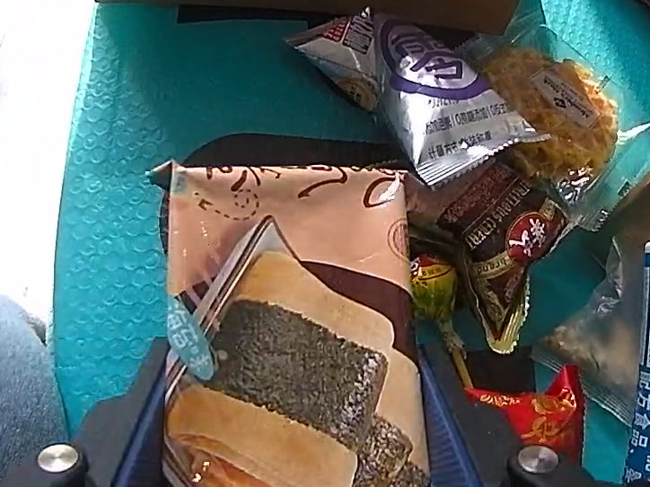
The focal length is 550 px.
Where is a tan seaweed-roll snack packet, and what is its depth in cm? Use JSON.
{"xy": [296, 448], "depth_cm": 9.7}
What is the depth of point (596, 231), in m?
0.25
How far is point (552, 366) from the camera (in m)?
0.23
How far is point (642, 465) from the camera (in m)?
0.14
